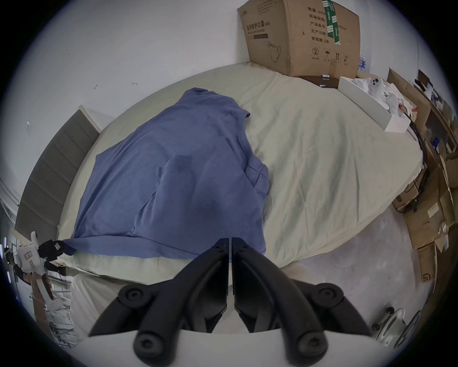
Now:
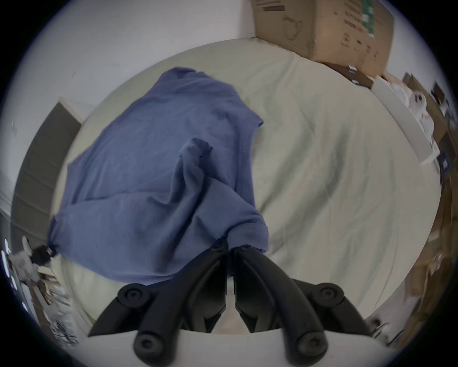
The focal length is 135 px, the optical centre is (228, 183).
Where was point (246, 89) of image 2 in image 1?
[241, 100]
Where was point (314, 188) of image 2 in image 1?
[277, 136]
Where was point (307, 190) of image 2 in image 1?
[274, 137]
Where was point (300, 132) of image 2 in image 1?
[270, 116]
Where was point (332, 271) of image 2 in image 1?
[297, 171]
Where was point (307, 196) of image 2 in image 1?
[273, 139]
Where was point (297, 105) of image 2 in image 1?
[271, 105]
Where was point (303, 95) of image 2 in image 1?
[276, 99]
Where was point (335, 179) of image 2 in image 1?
[291, 132]
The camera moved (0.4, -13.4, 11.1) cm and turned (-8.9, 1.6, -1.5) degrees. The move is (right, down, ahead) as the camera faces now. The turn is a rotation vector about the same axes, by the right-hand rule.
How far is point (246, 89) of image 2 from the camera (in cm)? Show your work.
In image 1: (241, 100)
Lens distortion: too large to triangulate
Depth by eye ≈ 20.5 cm
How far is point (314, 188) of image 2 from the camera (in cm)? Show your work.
In image 1: (277, 136)
Lens distortion: too large to triangulate
Depth by eye ≈ 12.4 cm
